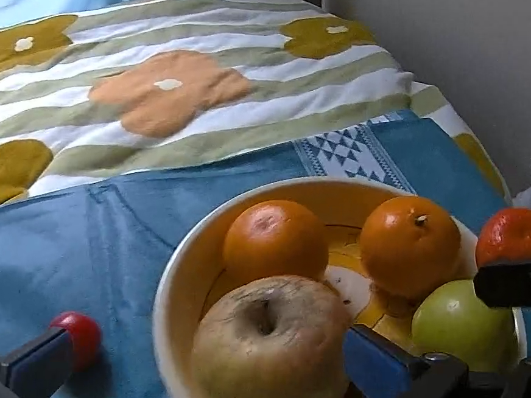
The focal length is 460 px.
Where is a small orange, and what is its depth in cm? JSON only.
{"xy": [277, 237], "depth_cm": 23.6}
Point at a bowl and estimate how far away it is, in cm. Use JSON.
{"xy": [196, 280], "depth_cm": 25.5}
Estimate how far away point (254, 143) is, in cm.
69.6
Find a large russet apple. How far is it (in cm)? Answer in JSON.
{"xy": [268, 360], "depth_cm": 17.2}
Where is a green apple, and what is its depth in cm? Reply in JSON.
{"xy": [450, 322], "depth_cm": 19.3}
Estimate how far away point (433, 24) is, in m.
0.90
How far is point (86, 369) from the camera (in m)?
0.24
